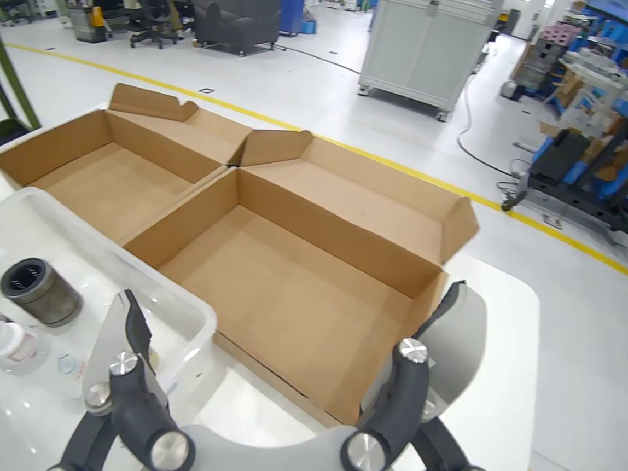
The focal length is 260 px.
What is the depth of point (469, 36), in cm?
202.5
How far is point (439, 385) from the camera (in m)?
0.082
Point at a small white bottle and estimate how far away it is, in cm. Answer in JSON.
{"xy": [22, 350], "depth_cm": 27.3}
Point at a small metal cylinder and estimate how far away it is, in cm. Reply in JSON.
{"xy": [32, 284], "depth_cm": 25.3}
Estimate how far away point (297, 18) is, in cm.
408.6
